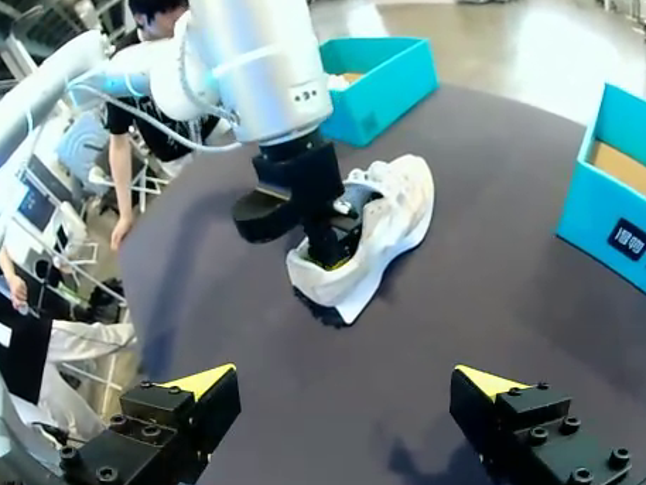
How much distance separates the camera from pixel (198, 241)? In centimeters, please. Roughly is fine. 64
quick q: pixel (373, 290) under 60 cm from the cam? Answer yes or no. yes
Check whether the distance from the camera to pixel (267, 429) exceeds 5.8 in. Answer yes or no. yes
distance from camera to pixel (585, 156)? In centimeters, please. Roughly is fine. 24
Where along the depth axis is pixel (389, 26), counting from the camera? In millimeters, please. 3460
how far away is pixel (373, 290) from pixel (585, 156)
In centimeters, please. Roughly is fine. 33
